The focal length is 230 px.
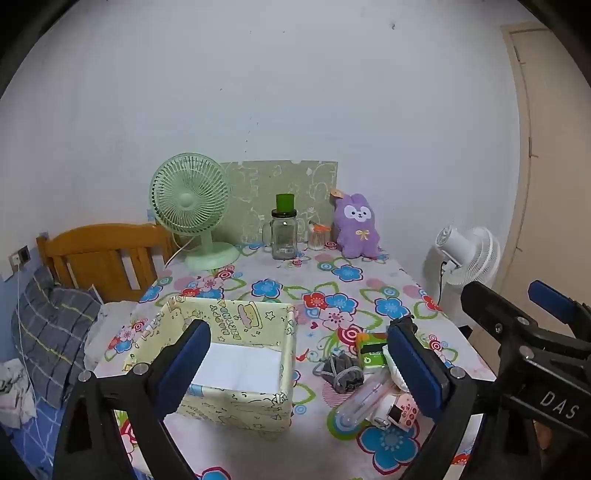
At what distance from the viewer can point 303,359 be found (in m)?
0.343

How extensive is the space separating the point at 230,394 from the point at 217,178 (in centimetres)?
46.9

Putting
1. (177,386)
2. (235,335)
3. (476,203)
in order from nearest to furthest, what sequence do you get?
(177,386) → (235,335) → (476,203)

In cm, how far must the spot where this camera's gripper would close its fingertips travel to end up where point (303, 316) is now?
32.4

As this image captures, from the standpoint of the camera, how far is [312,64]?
54.7 cm

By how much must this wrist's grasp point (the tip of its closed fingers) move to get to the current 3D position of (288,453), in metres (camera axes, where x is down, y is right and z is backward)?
(0.198, -0.011, -0.066)

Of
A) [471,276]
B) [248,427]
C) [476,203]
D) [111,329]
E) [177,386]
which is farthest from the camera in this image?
[476,203]

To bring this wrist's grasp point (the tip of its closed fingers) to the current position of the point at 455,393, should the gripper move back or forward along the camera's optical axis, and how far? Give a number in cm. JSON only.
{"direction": "back", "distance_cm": 7.6}

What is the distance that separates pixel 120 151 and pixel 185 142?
0.935 feet

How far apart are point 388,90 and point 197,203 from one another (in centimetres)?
74.1

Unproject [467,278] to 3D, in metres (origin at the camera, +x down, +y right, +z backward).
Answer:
(0.075, 0.633, -0.677)

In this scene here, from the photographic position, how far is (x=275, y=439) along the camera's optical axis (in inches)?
8.45

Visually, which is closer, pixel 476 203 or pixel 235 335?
pixel 235 335

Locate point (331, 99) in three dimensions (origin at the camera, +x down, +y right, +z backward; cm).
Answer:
(-52.2, 11.0, -61.3)

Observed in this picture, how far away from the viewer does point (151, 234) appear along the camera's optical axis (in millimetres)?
695

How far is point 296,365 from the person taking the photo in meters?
0.331

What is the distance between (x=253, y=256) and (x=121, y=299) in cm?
69.0

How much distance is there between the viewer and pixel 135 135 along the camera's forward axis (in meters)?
0.569

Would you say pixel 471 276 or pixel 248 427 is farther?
pixel 471 276

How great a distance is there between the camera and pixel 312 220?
0.791 meters

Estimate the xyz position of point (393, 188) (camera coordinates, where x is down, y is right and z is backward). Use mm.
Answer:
(-259, 355, -766)

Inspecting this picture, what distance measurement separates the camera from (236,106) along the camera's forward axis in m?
0.594

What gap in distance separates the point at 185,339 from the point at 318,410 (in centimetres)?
24.7

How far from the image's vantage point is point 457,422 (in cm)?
4.2

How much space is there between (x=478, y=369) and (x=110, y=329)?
0.854m

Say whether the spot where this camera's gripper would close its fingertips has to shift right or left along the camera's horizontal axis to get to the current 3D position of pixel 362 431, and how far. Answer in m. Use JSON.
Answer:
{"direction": "right", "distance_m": 0.084}
